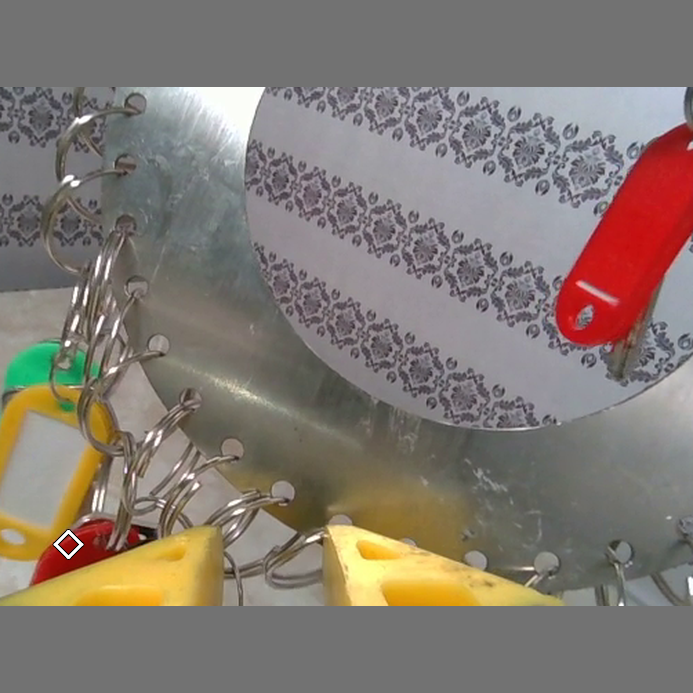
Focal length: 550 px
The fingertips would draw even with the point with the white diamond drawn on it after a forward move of 0.9 centimetres.
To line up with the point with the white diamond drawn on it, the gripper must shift left.
